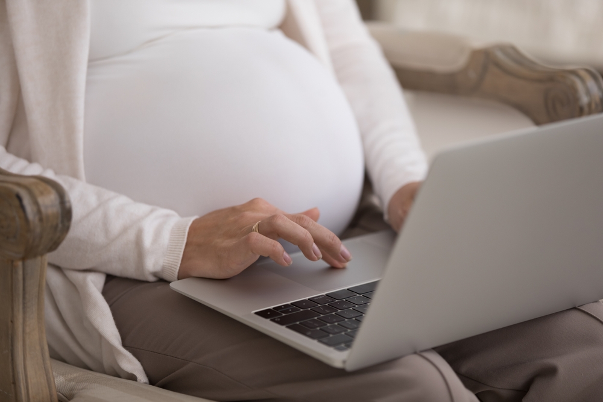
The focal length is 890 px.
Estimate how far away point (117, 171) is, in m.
1.14
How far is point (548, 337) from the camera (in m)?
1.02
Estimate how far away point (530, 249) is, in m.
0.89
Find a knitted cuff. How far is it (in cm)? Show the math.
Location: (175, 249)
Endpoints: (166, 280), (184, 217)
Size in the image = sqrt((184 - 166)**2 + (280 - 217)**2) = 66 px
True size ~ 8.0 cm
Depth = focal length * true size / size in the image = 890 * 8.0 / 66 = 107.9 cm
